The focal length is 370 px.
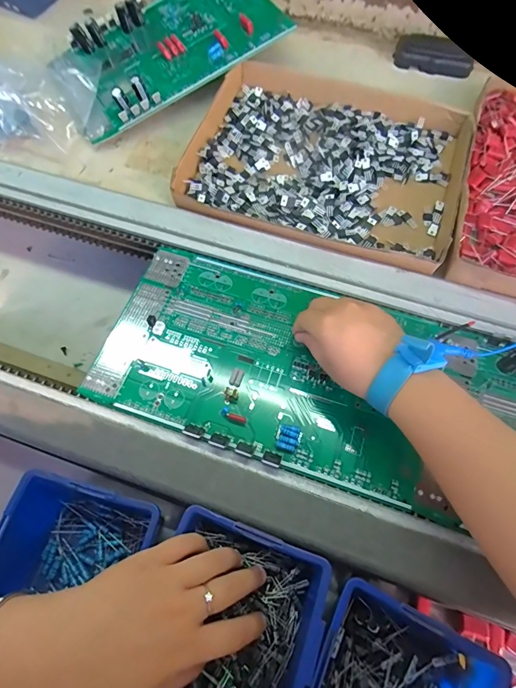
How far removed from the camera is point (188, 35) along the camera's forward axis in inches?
20.26

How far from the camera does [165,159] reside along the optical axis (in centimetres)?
48.7

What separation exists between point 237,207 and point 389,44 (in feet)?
1.263

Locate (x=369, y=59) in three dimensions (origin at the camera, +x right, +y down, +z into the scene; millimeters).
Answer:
(163, -416, 546)

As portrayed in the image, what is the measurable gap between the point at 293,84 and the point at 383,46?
0.171 metres

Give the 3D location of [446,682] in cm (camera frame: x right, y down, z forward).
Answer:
(14.4, 25.8, 28.5)

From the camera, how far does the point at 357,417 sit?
1.108 feet

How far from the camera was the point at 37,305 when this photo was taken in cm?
51.3

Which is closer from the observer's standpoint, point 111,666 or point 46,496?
point 111,666

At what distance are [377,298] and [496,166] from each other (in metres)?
0.228

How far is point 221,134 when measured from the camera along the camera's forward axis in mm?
481

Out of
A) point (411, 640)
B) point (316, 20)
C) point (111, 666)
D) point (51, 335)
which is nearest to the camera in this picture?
point (111, 666)

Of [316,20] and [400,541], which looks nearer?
[400,541]

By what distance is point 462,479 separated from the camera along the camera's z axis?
0.827 feet

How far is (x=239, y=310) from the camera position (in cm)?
38.5

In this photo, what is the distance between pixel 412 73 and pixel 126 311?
0.518m

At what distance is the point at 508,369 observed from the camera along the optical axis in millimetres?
353

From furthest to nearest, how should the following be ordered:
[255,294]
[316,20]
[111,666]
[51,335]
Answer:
[316,20] > [51,335] > [255,294] > [111,666]

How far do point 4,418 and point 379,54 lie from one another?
26.39 inches

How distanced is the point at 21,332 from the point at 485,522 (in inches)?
21.65

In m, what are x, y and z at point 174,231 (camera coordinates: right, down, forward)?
(-0.094, -0.126, 0.417)

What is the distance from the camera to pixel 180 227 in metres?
0.420

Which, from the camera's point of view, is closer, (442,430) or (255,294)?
(442,430)
